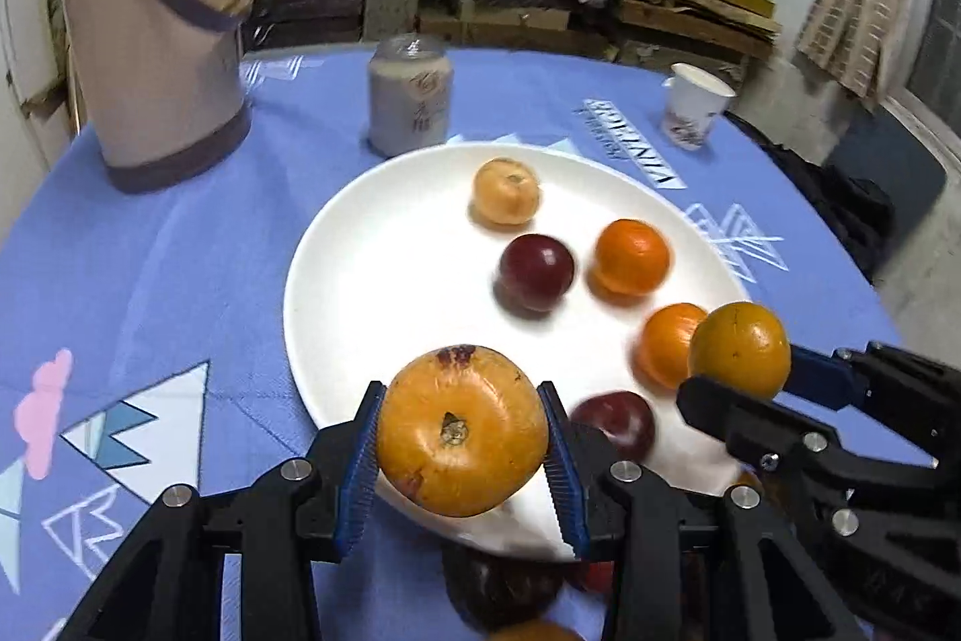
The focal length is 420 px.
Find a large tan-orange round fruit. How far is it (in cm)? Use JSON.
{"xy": [462, 422], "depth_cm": 9.1}
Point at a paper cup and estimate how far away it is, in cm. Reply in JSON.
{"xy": [697, 94], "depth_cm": 34.8}
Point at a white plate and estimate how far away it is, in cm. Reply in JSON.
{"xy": [391, 274], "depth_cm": 22.7}
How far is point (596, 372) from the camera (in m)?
0.202
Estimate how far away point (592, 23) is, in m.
1.127
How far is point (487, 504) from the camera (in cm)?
8.9
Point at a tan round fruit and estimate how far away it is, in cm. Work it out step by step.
Position in the image: (507, 194)
Edges: (472, 188), (541, 194)
Size in pixels = √((541 − 472)² + (194 − 188)²) = 69 px
True size ≈ 4.2 cm
Distance = focal length × true size / size in pixels = 420 × 4.2 / 69 = 25.6 cm
